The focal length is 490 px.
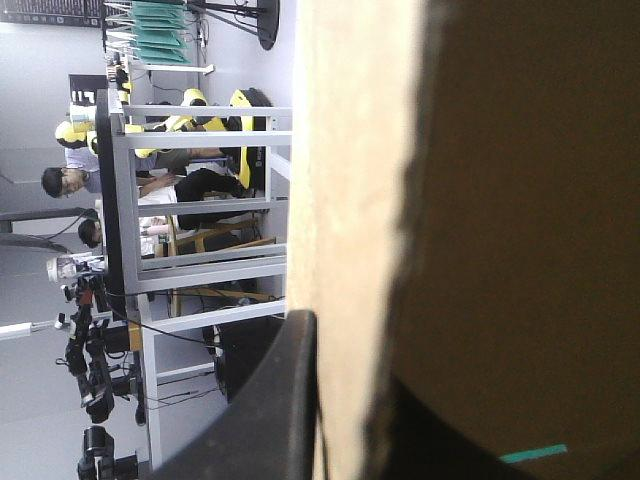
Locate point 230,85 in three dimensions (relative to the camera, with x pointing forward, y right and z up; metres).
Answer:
(4.435, -0.763, 1.164)

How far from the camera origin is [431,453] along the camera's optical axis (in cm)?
6.3

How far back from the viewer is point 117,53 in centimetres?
354.9

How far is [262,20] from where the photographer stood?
349.6 cm

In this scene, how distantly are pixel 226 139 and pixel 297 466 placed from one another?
203.3cm

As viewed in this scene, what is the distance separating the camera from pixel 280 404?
7.7 cm

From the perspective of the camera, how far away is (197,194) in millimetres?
3682

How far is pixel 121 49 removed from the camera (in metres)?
3.53

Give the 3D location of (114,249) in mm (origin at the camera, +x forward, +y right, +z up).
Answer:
(1750, -708, -120)

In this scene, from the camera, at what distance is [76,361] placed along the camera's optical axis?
5.987 ft

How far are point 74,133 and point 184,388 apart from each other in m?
1.69

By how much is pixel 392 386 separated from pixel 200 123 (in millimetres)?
3509

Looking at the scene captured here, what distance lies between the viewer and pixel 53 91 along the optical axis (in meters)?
5.12

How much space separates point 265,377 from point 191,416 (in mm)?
3138

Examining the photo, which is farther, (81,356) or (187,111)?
(187,111)

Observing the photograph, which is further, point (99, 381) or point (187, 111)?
point (187, 111)

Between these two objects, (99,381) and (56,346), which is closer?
(99,381)
